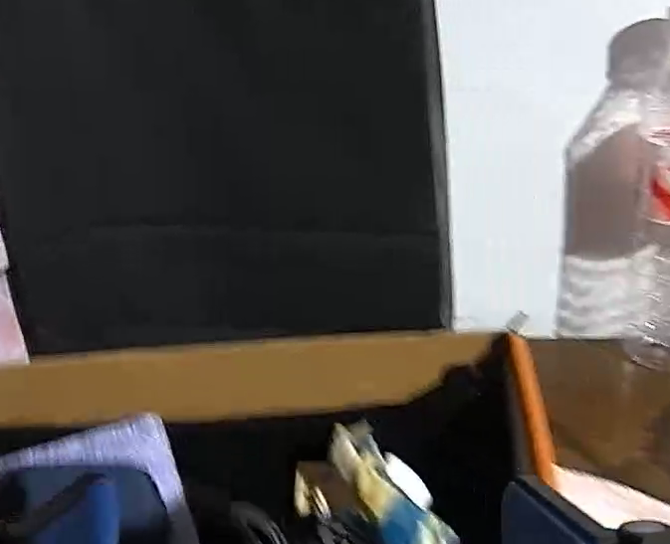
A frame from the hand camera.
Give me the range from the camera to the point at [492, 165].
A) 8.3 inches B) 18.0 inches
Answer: B) 18.0 inches
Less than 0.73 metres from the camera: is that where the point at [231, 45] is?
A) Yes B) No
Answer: A) Yes
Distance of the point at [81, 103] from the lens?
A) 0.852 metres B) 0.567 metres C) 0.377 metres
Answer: C) 0.377 metres
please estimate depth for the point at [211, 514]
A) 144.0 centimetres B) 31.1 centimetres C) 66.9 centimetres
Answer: B) 31.1 centimetres
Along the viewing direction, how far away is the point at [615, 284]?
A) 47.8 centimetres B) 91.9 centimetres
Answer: A) 47.8 centimetres
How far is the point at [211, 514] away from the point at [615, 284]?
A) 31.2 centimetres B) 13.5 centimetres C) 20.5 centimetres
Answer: A) 31.2 centimetres
